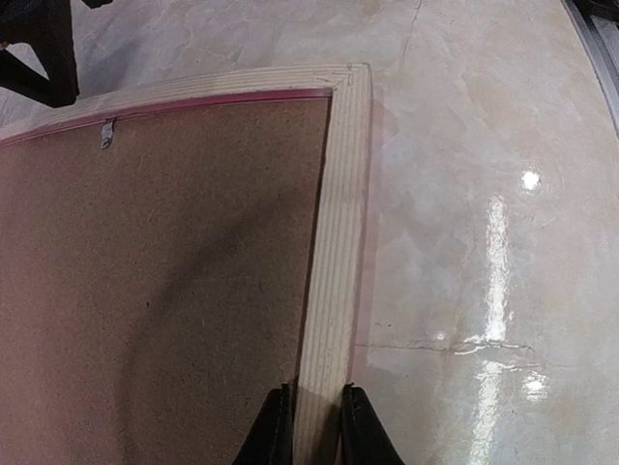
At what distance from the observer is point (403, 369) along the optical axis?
107 mm

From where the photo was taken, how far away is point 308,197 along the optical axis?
0.411 feet

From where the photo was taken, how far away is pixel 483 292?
0.358 ft

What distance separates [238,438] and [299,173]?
10.1cm

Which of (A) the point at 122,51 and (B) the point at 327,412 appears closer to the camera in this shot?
(B) the point at 327,412

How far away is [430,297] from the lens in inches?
4.43

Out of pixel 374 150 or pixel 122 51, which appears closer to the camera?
pixel 374 150

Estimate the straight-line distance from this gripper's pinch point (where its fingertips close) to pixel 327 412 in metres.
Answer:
0.006

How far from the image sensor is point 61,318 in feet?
0.430

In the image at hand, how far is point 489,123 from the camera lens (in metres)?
0.127

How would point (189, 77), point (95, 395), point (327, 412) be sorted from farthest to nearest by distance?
point (189, 77), point (95, 395), point (327, 412)

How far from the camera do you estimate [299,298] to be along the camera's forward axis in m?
0.115

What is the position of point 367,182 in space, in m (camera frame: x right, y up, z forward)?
(0.021, 0.019, 0.124)

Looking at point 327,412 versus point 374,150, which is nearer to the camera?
point 327,412

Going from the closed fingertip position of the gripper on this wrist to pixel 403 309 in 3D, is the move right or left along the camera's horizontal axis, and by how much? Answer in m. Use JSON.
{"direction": "right", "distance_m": 0.031}

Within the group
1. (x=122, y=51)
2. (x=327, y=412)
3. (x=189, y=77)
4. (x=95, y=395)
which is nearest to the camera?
(x=327, y=412)

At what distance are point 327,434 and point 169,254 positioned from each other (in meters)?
0.089

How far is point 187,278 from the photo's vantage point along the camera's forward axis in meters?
0.125

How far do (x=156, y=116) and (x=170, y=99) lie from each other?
1.2cm

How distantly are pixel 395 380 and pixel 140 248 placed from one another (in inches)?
4.43

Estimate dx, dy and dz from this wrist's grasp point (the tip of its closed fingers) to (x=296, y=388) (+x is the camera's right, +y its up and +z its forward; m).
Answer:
(-0.006, 0.001, 0.008)

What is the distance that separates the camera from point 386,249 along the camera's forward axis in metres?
0.120

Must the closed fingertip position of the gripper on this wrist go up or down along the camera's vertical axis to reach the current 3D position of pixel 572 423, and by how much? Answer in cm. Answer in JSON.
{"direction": "down", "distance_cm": 2.0}

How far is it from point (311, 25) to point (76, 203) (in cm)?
15.6

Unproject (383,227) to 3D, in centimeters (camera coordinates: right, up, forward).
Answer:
(2.7, 0.2, 12.3)

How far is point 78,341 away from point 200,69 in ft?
0.500

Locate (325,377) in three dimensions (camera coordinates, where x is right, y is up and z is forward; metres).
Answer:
(0.005, -0.044, 0.099)
